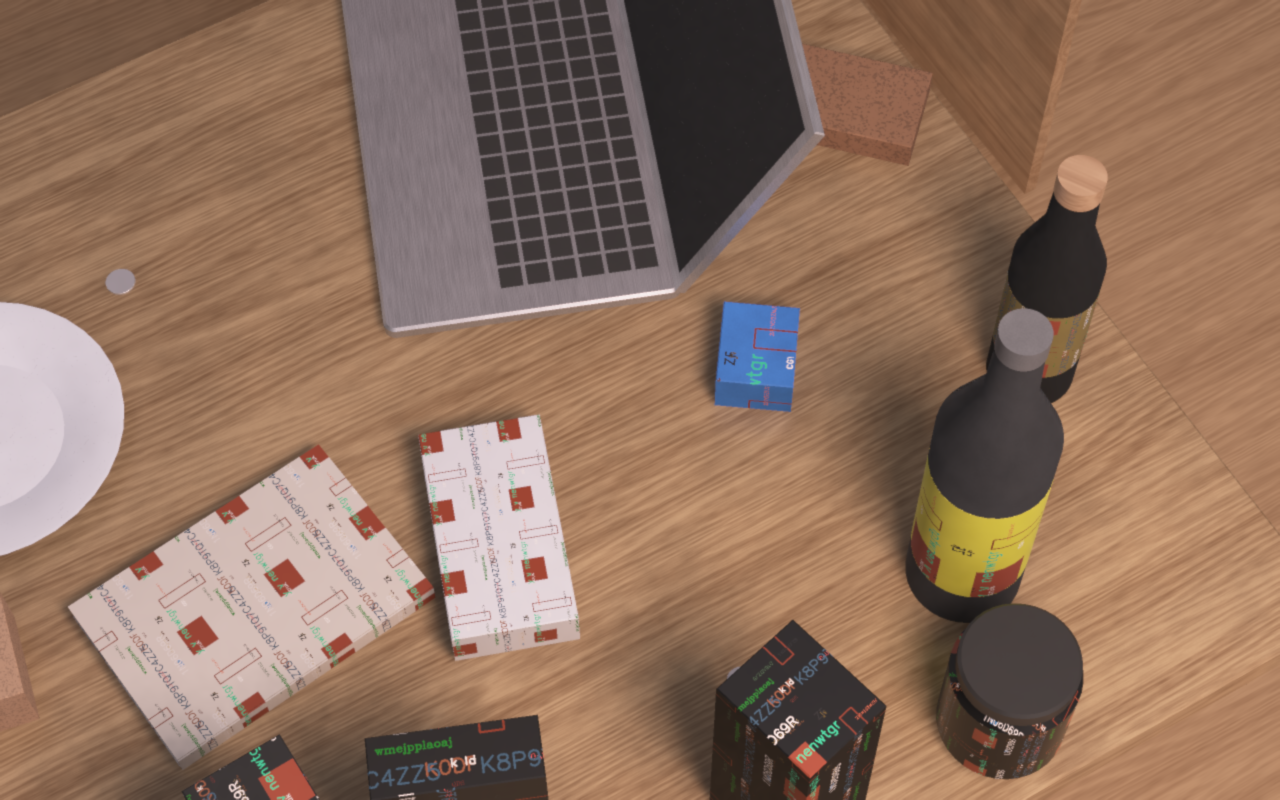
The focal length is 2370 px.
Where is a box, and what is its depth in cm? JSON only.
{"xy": [757, 356], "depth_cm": 159.4}
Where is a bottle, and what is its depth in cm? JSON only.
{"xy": [987, 478], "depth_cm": 136.9}
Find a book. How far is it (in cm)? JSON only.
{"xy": [251, 605], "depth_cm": 152.6}
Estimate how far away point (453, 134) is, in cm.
171.4
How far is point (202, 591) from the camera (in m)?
1.532
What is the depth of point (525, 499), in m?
1.543
